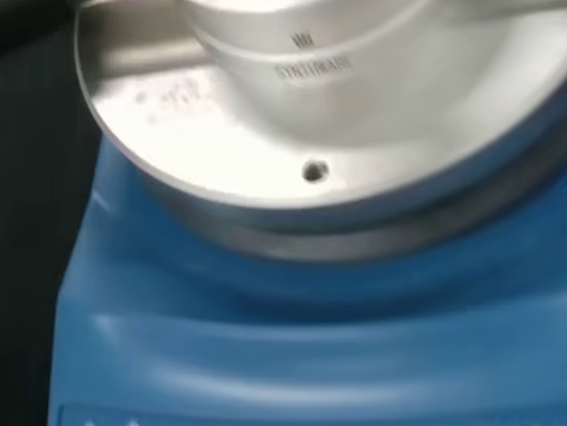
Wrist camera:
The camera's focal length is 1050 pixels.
the depth at the point at column 2, row 250 (centimetres)? -> 37.1 cm
How far is the point at column 31, row 81 from where the picture was taken (centimetres)? -> 40.4 cm
How far apart are the point at column 538, row 390 and the point at column 488, row 269 in real space, point to point (centimetres)? -> 3.2 cm
I want to know how far the point at column 243, row 409 is from the point at column 426, row 221. [centimetres] -> 6.5 cm
Give me the depth of the point at column 488, row 269. [centimetres] -> 26.2 cm
